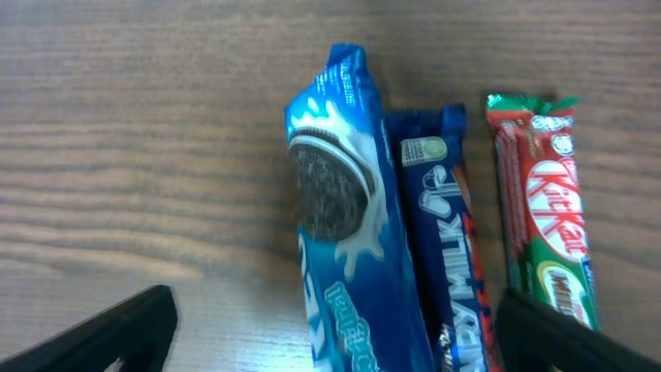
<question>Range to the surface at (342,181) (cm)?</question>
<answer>~12.1 cm</answer>
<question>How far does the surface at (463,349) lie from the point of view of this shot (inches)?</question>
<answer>~4.9 in</answer>
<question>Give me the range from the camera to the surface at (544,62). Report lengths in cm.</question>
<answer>~16.9 cm</answer>
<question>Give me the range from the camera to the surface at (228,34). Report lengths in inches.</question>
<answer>~7.4 in</answer>
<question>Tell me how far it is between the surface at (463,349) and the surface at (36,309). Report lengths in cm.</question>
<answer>~19.9 cm</answer>
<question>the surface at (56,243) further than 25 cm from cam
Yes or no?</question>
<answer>No</answer>
